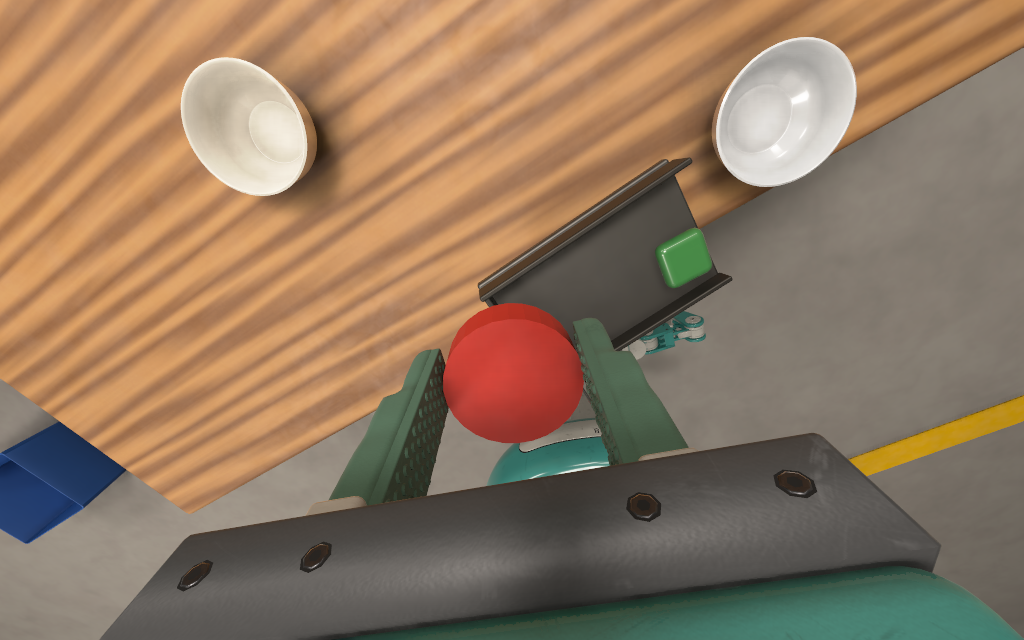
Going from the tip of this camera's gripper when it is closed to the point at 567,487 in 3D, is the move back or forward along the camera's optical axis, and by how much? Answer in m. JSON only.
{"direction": "back", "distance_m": 0.092}

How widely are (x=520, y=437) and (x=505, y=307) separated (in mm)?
51

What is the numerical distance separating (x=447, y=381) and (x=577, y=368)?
4.8cm

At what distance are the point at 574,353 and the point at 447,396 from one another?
1.94 inches

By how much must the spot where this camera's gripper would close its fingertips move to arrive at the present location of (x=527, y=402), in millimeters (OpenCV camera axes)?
(6, 17, -10)

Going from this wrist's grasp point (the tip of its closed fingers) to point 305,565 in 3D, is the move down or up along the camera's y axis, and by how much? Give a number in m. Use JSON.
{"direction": "down", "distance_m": 0.023}

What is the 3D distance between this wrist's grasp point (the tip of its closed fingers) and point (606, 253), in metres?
0.262

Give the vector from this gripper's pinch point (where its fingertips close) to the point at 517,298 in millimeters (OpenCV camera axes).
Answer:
(6, -36, 235)

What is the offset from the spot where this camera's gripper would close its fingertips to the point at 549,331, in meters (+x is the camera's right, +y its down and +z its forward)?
(0.014, -0.010, -0.019)

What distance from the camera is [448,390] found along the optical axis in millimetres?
139

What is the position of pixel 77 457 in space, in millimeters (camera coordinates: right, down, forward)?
(-1802, 570, 1569)

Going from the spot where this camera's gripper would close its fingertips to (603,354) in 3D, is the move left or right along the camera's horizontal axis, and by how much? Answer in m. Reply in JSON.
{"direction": "right", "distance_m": 0.029}

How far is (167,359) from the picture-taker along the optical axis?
21.81 inches

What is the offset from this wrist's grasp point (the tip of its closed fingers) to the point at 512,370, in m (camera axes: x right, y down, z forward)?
(0.001, 0.004, -0.015)

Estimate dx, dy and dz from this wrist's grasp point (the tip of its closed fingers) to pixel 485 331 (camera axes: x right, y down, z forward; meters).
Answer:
(-0.009, -0.010, -0.020)

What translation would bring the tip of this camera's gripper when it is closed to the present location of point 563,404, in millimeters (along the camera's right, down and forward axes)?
(20, 18, -9)

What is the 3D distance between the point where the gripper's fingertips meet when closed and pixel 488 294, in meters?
0.195

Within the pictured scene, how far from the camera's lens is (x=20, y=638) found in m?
2.387

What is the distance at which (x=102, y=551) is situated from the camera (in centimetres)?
198.6

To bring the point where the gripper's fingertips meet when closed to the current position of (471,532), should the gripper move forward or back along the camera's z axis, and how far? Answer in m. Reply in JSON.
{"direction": "back", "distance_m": 0.095}
